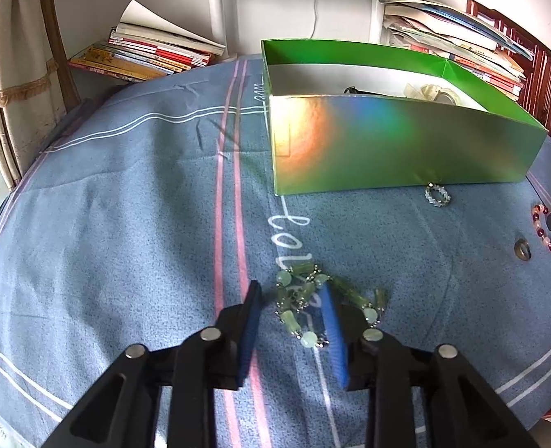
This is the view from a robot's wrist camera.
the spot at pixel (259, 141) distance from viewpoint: 223 millimetres
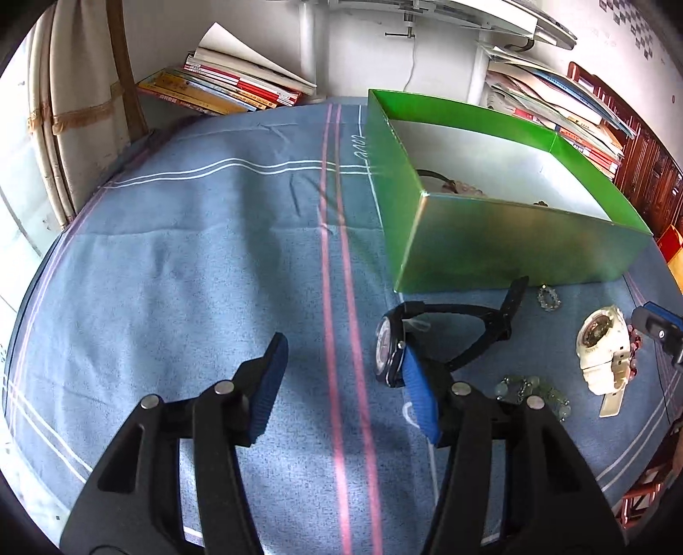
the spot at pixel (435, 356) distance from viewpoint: 134 millimetres
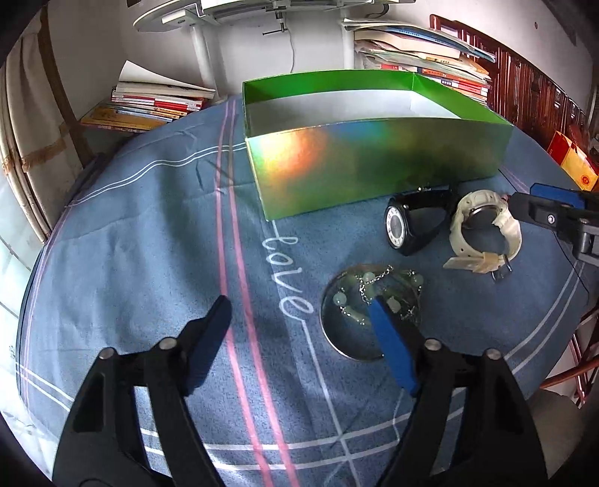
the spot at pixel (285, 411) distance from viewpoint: 96 millimetres
